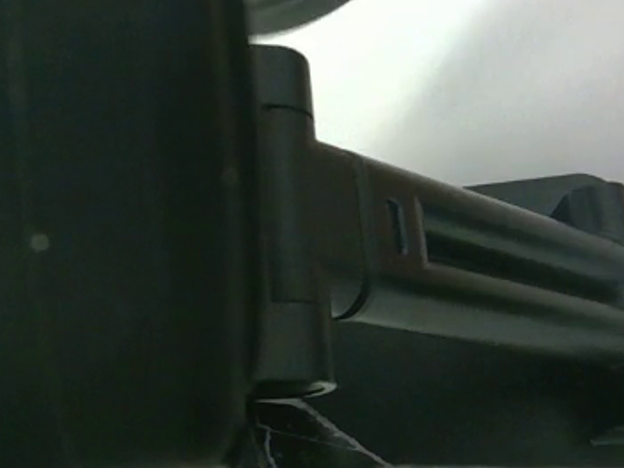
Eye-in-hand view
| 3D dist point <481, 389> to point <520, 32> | 0.102 m |
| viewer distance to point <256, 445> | 0.086 m |
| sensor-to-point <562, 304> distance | 0.137 m |
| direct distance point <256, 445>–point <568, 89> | 0.158 m |
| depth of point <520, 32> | 0.221 m |
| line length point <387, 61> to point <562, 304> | 0.116 m |
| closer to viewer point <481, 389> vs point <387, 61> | point <481, 389> |
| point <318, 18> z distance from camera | 0.244 m |
